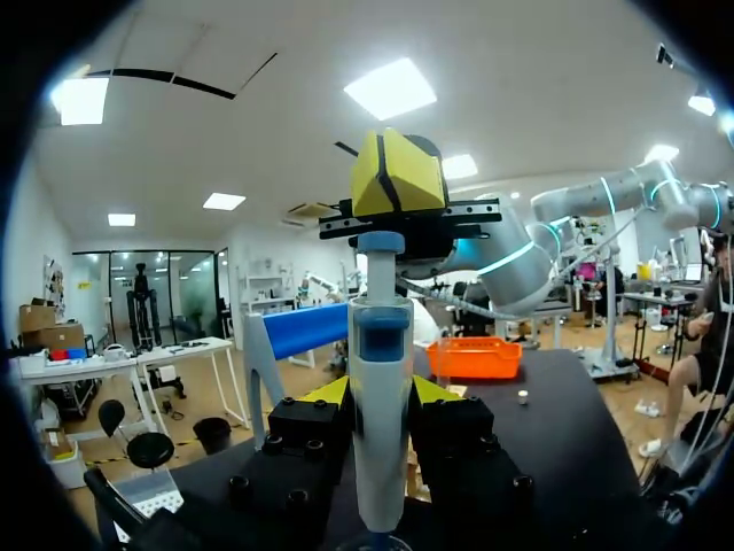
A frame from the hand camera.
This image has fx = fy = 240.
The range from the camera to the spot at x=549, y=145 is 216.2 cm.
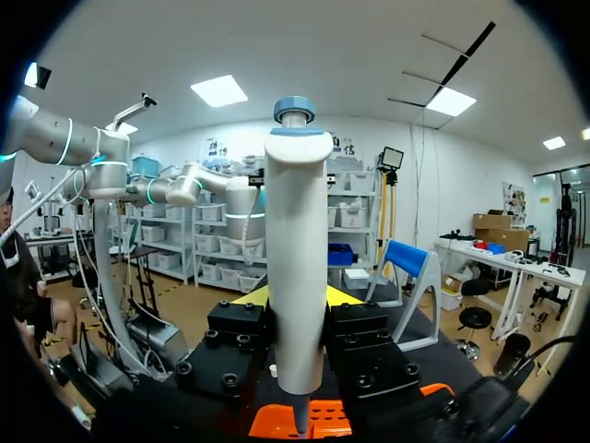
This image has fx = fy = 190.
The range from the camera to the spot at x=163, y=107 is 207.9 cm.
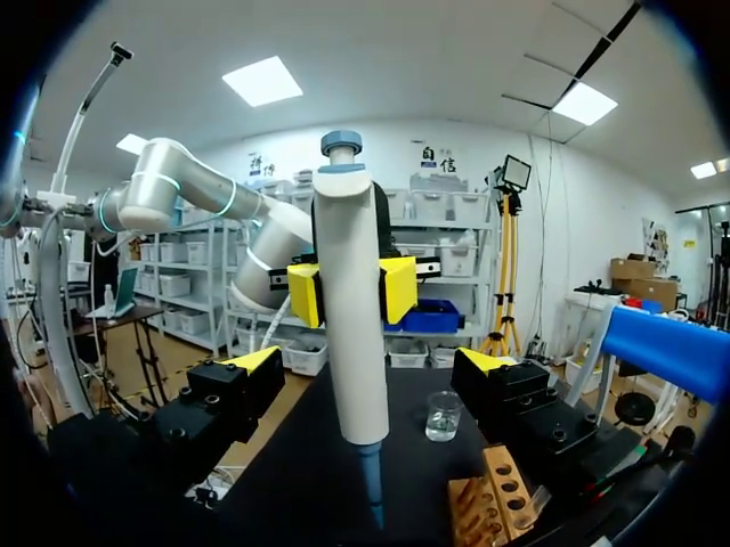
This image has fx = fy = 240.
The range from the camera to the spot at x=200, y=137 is 226.1 cm.
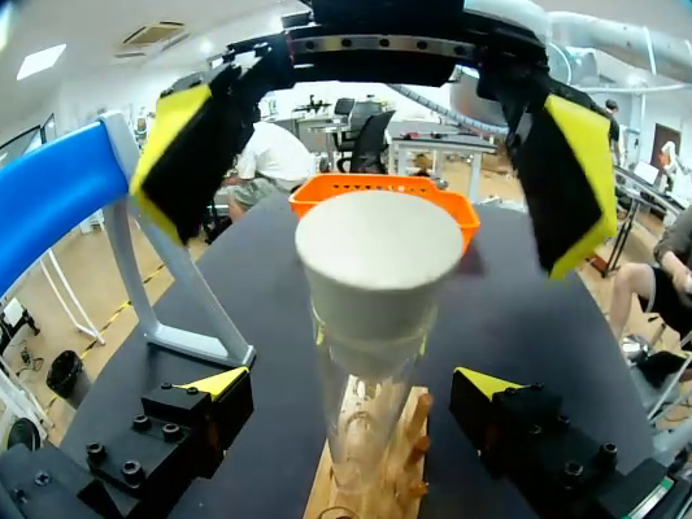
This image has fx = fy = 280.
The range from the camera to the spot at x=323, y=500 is 14.3 cm.
